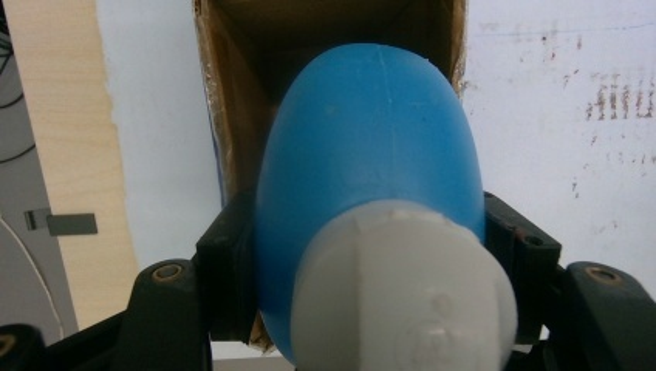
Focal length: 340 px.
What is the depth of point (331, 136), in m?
0.075
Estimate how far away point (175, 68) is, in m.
0.284
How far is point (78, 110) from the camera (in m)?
0.297
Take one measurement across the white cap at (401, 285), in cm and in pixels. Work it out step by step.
Actual span: about 3.8 cm
Endpoints: (296, 285), (509, 285)
Span in pixels = 509 - 296 = 213 px
